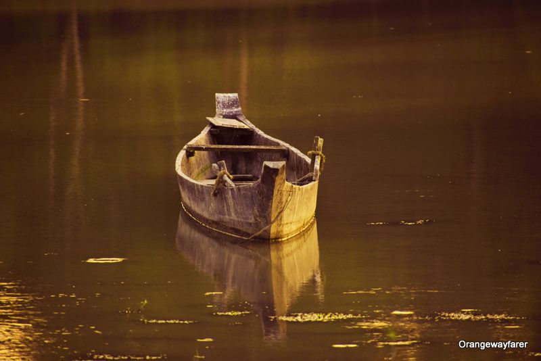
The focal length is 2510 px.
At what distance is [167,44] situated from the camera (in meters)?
60.9

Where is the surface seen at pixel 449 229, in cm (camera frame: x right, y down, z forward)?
(181, 50, 2539)

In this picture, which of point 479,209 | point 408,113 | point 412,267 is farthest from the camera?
point 408,113

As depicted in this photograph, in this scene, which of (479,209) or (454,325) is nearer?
(454,325)

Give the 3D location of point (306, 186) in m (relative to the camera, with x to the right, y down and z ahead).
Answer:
(0.34, 0.05, 24.00)

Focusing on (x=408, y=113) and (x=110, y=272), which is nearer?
(x=110, y=272)

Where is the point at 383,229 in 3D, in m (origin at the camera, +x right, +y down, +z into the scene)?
(1.13, 0.49, 25.28)

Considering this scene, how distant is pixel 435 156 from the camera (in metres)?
33.0

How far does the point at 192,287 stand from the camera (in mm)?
21703

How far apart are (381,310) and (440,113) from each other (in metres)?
20.2

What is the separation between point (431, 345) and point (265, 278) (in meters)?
4.06

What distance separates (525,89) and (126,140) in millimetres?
11756

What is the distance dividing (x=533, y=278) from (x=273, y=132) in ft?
50.4

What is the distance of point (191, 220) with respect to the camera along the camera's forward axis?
26.1 meters

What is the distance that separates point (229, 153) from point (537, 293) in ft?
29.9

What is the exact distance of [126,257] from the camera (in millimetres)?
23594

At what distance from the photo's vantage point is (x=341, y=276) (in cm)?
2220

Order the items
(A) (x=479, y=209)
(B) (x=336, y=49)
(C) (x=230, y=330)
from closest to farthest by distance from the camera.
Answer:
(C) (x=230, y=330) < (A) (x=479, y=209) < (B) (x=336, y=49)

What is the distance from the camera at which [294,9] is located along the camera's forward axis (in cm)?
7875

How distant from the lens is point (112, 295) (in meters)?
21.2

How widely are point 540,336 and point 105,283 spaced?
4627mm

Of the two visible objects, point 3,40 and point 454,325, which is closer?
point 454,325

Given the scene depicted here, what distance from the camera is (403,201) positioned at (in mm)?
27609
